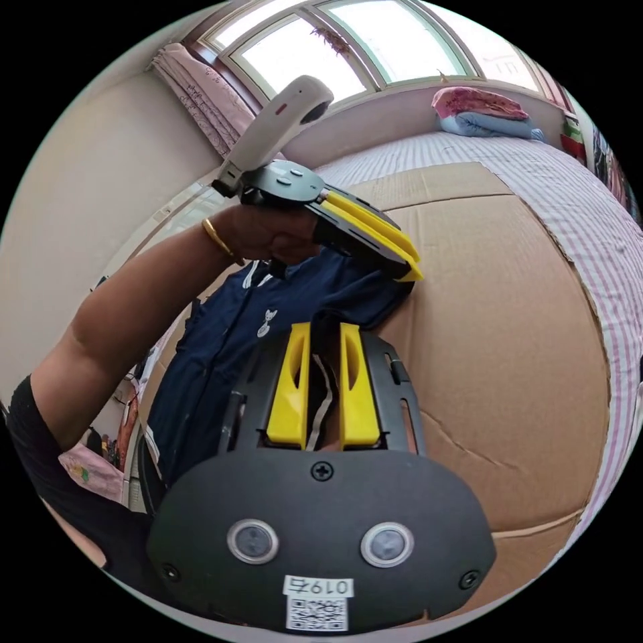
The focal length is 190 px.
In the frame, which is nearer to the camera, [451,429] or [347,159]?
[451,429]

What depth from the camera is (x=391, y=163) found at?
660mm

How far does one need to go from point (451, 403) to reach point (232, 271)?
2.661ft

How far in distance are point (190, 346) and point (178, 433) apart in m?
0.272

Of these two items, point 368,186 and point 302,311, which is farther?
point 368,186

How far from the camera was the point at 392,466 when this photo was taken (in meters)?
0.044

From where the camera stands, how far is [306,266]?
0.385m

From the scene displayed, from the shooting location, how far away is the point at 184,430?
0.999ft

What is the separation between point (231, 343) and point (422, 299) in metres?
0.360

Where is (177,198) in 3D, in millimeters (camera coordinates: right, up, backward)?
(-1407, 1269, -1261)

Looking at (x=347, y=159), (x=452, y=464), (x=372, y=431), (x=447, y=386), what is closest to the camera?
(x=372, y=431)

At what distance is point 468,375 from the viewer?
0.480 ft

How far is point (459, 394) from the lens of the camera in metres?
0.142

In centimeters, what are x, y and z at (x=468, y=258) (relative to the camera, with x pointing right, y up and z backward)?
(21.1, 9.8, -21.0)

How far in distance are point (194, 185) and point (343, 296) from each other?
7.481 ft

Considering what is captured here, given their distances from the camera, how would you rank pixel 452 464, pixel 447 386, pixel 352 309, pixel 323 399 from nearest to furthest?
pixel 452 464
pixel 447 386
pixel 323 399
pixel 352 309

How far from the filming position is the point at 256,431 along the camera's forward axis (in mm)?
60

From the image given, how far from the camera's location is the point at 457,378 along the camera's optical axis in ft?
0.496

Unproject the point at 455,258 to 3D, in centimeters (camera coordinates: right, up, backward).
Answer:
(19.5, 10.0, -22.1)

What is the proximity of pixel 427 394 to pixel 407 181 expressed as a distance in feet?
1.918

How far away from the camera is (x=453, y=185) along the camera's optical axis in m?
0.327

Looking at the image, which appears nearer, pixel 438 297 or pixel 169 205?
pixel 438 297

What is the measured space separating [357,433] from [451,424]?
0.448 feet
